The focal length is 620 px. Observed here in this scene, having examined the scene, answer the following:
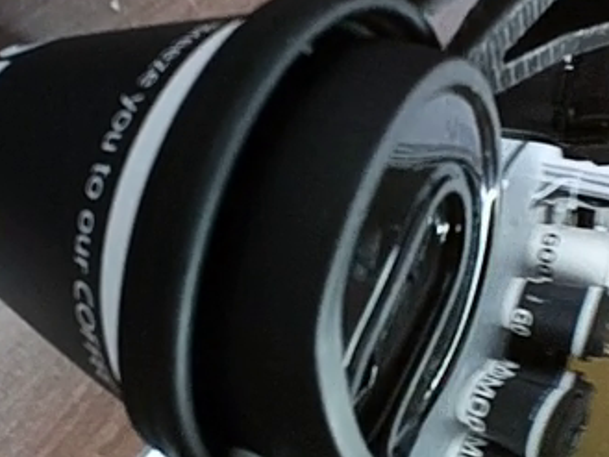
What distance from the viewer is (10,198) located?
95 mm

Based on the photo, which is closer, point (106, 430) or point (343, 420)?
point (343, 420)

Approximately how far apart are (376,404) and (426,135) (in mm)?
41

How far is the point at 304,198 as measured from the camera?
67mm

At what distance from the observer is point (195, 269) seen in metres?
0.067

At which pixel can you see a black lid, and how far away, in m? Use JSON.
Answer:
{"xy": [361, 187], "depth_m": 0.066}

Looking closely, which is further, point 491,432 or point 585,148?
point 491,432

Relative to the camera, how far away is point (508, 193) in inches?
22.80

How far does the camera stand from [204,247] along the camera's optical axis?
0.223 feet

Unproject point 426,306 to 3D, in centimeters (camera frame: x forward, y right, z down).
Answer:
(10.0, 2.0, 1.3)

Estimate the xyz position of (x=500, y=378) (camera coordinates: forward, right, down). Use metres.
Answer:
(0.625, 0.207, 0.158)

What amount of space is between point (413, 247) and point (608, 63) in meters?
0.360

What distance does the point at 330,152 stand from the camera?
0.068 meters

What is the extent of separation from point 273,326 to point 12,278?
0.057 meters

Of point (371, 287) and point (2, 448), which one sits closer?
point (371, 287)

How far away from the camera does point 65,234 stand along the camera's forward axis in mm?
83

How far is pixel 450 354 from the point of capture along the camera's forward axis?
112mm

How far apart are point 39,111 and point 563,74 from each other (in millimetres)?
403
